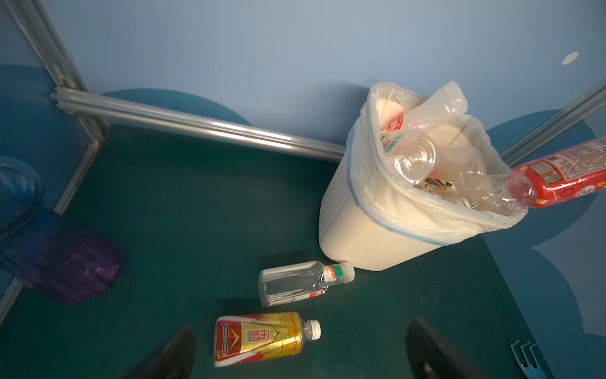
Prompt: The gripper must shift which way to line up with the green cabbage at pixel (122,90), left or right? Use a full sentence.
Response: I can't see the green cabbage here.

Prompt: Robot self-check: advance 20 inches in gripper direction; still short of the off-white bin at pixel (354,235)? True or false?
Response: False.

